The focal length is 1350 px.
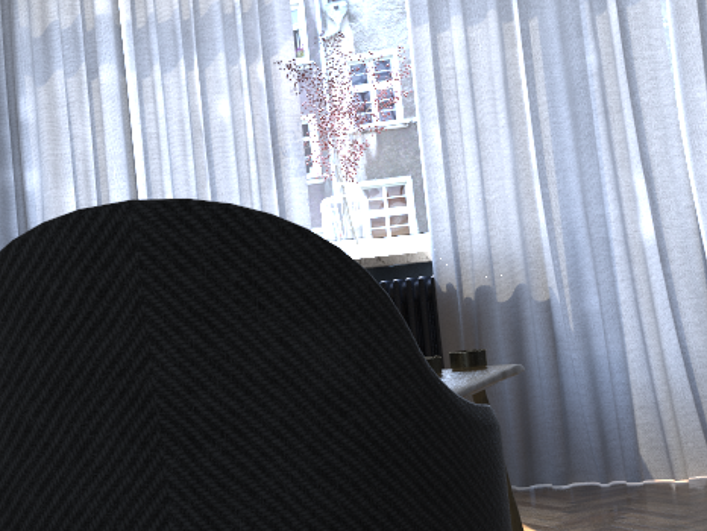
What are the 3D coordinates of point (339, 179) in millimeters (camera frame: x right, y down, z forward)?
(-56, -332, 5188)

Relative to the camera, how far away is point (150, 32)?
16.4 feet

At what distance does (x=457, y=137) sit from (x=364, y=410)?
3410 mm

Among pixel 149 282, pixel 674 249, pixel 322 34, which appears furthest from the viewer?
pixel 322 34

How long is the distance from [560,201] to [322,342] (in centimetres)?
335

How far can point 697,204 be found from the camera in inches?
174

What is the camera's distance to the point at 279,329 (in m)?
1.22

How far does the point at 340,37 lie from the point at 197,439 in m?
4.10

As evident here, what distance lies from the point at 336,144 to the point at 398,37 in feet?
1.70

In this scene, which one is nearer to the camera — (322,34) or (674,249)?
(674,249)

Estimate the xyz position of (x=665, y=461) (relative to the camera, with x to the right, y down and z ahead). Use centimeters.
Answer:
(102, 64, 441)

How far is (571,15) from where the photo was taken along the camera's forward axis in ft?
14.7

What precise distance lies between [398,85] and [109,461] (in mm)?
4008

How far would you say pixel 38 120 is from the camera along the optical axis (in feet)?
16.8

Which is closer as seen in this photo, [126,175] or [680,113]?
[680,113]

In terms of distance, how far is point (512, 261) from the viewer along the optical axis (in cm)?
459

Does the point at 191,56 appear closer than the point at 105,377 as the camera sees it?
No

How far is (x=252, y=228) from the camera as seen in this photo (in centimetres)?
120

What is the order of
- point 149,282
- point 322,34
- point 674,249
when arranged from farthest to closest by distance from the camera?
point 322,34 → point 674,249 → point 149,282

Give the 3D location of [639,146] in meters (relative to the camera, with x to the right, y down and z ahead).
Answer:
(0.94, -0.39, 4.41)

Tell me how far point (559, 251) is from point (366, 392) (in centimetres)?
330

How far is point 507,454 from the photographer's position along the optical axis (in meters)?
4.61

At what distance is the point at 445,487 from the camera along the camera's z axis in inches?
52.6
